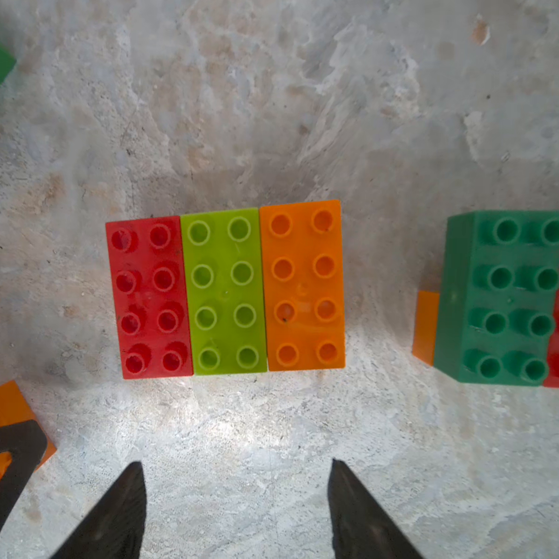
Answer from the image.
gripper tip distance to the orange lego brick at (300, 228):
3.3 inches
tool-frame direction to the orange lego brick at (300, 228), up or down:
up
